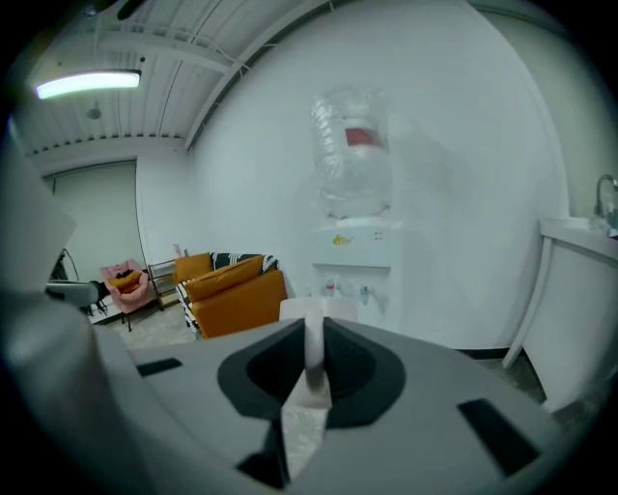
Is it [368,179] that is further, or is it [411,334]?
[411,334]

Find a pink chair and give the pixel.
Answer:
(142, 294)

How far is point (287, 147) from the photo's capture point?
86.1cm

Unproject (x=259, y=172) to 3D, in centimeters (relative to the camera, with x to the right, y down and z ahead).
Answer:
(-44.0, -59.1, 105.6)

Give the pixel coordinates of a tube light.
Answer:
(87, 85)

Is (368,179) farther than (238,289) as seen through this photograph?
No

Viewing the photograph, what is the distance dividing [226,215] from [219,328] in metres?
1.24

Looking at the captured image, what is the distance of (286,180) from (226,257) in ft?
4.15

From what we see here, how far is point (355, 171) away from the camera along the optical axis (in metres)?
0.38

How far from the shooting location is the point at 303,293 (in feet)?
3.50

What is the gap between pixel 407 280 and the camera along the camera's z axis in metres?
0.64

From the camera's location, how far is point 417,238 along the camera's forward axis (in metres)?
0.58

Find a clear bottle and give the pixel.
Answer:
[351, 149]

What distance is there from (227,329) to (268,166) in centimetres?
114.7

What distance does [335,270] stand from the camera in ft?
1.43

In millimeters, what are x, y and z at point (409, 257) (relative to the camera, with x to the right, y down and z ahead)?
(449, 53, 612)

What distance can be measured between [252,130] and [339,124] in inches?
43.71

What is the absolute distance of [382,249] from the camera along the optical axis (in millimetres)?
334

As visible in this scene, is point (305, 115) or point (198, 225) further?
point (198, 225)

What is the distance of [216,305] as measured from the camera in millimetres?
715
